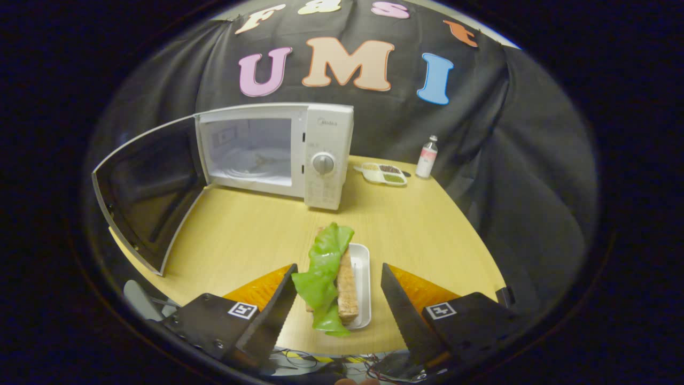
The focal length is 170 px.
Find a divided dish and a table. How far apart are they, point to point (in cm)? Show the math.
Divided dish: pixel (383, 174), depth: about 62.5 cm
Table: pixel (240, 241), depth: about 29.7 cm
Offset across the image: about 41.5 cm
Depth offset = 62.5 - 29.7 = 32.8 cm
Straight-line distance = sqrt(offset across the image^2 + depth offset^2) = sqrt(41.5^2 + 32.8^2) = 52.9 cm
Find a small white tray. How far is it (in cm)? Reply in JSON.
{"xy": [363, 278], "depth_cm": 25.2}
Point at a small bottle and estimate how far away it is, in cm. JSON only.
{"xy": [426, 156], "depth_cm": 60.9}
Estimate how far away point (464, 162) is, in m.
0.762
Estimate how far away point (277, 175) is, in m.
0.438
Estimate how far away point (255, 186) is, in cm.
42.3
